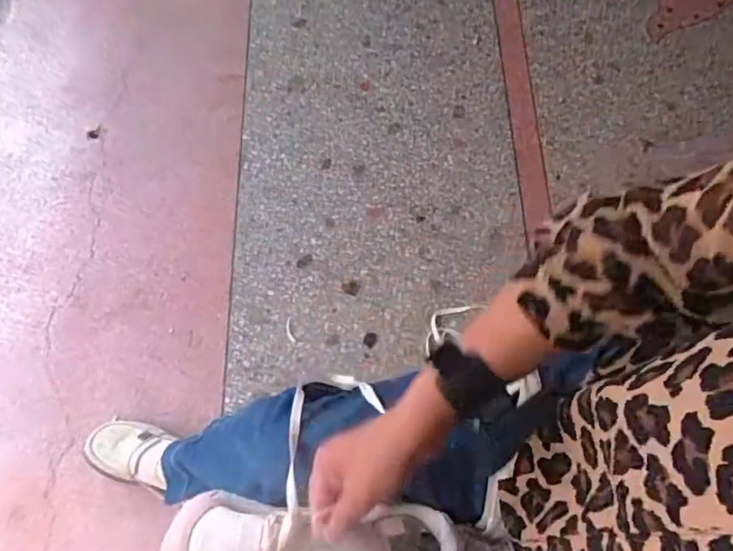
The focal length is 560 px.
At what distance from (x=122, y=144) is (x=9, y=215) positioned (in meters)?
0.270

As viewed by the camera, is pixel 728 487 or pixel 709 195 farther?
pixel 709 195

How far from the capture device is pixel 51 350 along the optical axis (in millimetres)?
1013

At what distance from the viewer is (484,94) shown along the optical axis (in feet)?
4.199

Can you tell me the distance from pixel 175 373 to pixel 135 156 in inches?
21.09

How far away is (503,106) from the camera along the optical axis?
1.256 m

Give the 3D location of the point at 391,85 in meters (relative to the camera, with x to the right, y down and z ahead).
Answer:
(0.059, -0.429, 1.274)

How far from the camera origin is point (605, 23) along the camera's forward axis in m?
1.416

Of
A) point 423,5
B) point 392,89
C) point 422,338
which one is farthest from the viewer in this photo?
point 423,5

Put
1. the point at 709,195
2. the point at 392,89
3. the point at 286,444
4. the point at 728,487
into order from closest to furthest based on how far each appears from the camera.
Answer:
the point at 728,487
the point at 709,195
the point at 286,444
the point at 392,89

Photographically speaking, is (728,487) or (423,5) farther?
(423,5)

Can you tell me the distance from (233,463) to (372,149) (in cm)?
78.0

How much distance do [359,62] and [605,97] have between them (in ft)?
1.917

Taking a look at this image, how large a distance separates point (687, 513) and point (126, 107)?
136.5cm

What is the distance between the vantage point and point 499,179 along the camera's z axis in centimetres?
113.6

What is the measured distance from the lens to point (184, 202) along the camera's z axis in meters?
1.164

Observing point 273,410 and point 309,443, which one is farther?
point 273,410

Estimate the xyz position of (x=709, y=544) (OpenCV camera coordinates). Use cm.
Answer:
(14.2, 11.1, 22.1)

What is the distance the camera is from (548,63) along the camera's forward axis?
4.449 ft

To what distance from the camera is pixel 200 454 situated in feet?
2.203

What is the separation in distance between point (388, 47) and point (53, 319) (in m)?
0.950

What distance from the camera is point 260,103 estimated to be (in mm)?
1291

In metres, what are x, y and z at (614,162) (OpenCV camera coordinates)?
(0.539, -0.243, 1.188)
